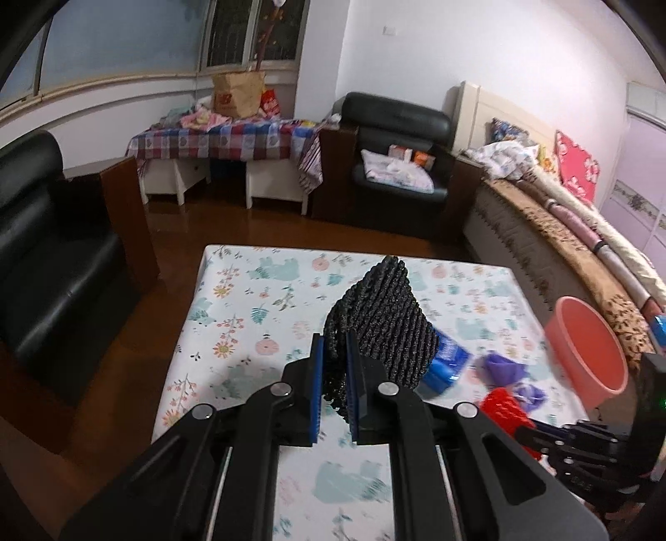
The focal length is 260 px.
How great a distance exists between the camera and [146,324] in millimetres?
744

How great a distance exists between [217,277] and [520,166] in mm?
1632

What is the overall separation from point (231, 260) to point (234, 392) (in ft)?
0.61

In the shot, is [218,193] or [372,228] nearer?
[372,228]

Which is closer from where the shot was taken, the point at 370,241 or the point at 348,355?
the point at 348,355

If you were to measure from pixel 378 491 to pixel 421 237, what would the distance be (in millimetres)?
1429

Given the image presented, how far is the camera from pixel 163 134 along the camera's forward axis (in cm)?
113.5

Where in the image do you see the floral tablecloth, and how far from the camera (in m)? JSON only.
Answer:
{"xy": [250, 316], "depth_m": 0.271}

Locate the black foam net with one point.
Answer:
[381,325]

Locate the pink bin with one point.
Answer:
(583, 346)

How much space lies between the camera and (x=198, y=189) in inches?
66.08

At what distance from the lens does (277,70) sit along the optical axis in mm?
1464

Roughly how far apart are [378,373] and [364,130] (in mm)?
1744

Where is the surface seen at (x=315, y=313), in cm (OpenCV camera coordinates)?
(-2.1, 4.5, 29.0)

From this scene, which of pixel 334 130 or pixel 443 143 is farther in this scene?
pixel 443 143

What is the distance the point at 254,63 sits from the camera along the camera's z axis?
1.38m

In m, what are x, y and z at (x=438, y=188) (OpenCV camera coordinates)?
(0.571, -0.468, 1.263)

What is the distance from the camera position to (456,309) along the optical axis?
0.32 metres

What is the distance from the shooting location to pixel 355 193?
130.6 cm

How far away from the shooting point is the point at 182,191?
144.9 centimetres
